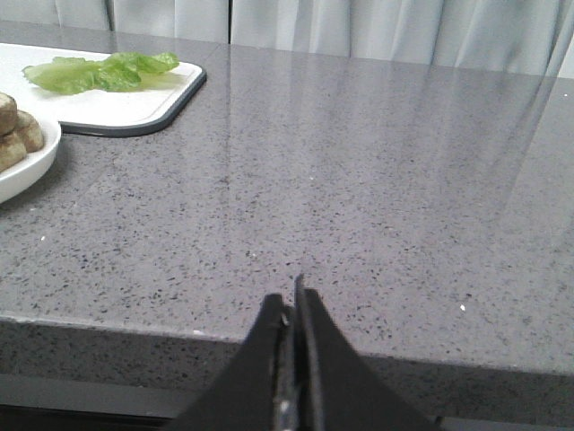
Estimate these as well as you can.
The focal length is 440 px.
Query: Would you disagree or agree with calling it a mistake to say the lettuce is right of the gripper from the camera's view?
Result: agree
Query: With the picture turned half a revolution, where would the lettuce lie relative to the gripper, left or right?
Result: right
